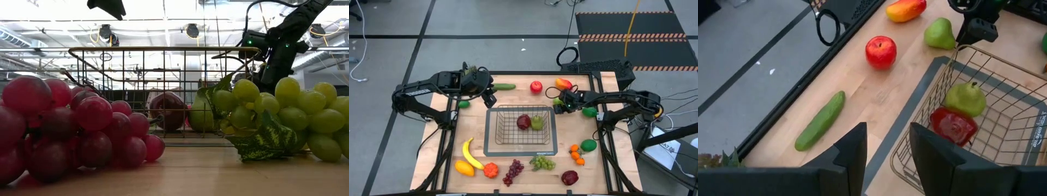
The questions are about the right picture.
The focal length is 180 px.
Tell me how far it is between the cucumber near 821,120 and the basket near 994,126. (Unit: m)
0.393 m
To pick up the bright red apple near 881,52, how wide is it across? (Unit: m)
0.074 m
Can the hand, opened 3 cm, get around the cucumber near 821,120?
Nope
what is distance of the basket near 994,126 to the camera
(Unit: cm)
40.0 cm
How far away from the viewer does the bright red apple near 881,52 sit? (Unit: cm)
40.9 cm
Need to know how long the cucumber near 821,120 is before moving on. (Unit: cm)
15.9 cm
